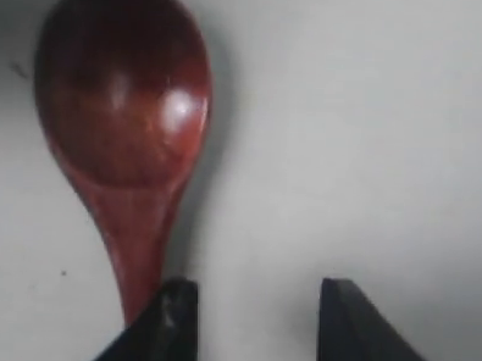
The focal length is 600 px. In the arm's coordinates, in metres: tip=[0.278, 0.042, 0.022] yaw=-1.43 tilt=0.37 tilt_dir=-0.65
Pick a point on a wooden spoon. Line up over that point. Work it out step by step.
Wooden spoon: pixel (122, 71)
Where the gripper would land: (218, 264)
Error right in the picture ≈ -0.025 m
Error up in the picture ≈ 0.050 m
Picture right, in the arm's axes = (cos(yaw), sin(yaw)) = (cos(-1.43), sin(-1.43)) = (0.140, -0.990)
Picture up, in the arm's axes = (-sin(yaw), cos(yaw)) = (0.990, 0.140)
Move = error right × picture right + error up × picture up = -0.025 × (0.140, -0.990) + 0.050 × (0.990, 0.140) = (0.046, 0.032) m
Goal = tip + move = (0.278, 0.042) + (0.046, 0.032) = (0.324, 0.074) m
Length of the move = √(0.046² + 0.032²) = 0.056 m
Already lined up (within 0.02 m)? 0.056 ≥ 0.02, so no
